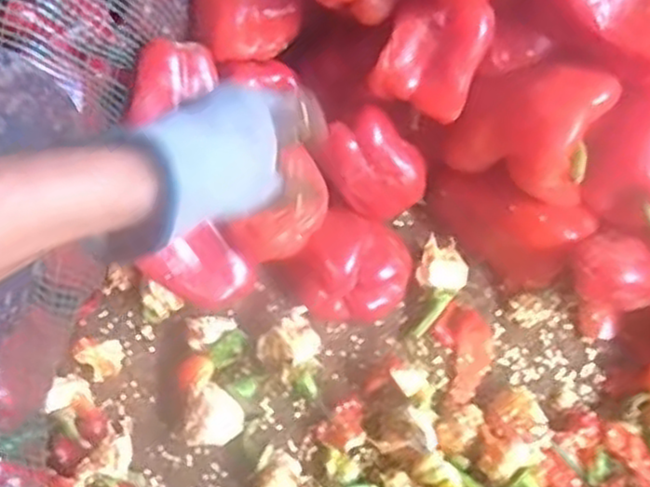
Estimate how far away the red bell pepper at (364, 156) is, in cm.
56.2
